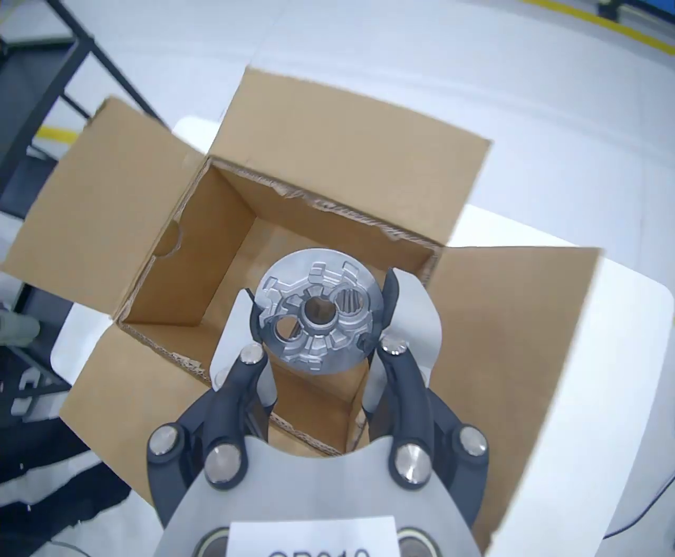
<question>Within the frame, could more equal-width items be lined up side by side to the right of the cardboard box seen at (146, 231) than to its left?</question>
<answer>yes</answer>
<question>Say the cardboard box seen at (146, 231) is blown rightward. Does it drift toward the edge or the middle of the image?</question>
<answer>the middle</answer>
